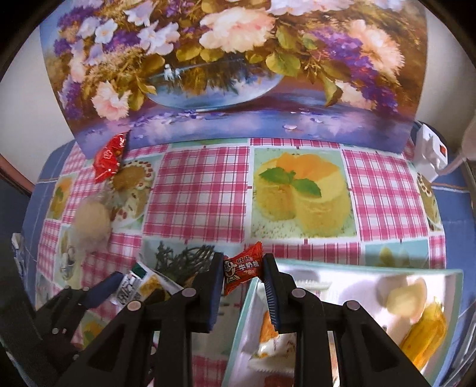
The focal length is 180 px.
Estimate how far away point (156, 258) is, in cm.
18.6
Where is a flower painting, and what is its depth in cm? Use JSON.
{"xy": [226, 59], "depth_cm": 14.8}
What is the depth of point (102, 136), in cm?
23.9
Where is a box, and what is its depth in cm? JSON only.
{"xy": [240, 329], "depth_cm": 12.6}
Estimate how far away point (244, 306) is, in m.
0.13
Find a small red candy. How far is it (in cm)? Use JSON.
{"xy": [241, 268], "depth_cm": 11.4}
